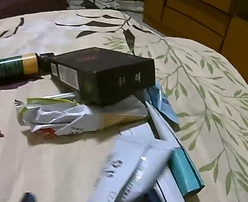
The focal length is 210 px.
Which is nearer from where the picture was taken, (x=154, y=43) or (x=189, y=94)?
(x=189, y=94)

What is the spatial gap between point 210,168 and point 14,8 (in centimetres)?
190.9

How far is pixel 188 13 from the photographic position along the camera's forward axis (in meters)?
1.59

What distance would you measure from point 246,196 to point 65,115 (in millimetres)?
147

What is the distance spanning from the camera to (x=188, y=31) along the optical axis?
1652mm

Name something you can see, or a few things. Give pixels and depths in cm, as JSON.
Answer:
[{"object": "crumpled wrapper", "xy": [66, 118], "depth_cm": 14.0}, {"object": "green-yellow bottle", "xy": [13, 68], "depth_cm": 18.2}, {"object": "black box", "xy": [104, 75], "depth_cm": 13.6}, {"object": "teal-capped tube", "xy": [185, 171], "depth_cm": 12.2}]

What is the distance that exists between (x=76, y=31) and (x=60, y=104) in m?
0.18

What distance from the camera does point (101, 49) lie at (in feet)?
0.66

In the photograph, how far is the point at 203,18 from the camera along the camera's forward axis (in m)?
1.47

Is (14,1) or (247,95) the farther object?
(14,1)

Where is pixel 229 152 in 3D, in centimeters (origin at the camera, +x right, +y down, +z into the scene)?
(9.1, 3.8, 15.7)

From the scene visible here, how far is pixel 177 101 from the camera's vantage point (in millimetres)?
197

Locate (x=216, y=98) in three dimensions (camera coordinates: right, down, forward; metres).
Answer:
(0.099, -0.006, 0.209)

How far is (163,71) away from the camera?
0.771 ft

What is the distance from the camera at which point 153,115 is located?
15.6cm

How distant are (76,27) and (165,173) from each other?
0.30 meters

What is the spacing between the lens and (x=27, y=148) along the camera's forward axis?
134mm

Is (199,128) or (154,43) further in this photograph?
(154,43)
